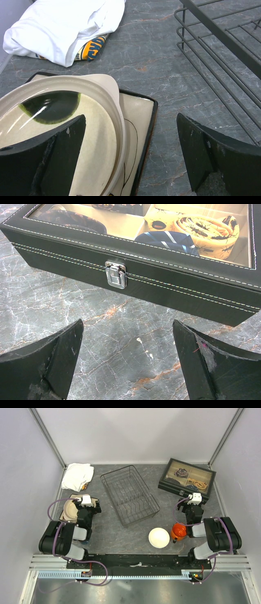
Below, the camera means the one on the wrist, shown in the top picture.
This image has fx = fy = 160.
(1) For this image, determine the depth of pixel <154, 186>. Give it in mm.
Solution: ~185 mm.
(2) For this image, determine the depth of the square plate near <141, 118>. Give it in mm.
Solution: ~213 mm.
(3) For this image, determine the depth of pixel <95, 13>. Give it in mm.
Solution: ~335 mm.
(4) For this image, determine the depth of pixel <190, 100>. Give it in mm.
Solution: ~245 mm.
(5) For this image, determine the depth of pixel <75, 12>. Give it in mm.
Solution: ~330 mm.
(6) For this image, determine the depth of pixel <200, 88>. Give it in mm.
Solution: ~257 mm.
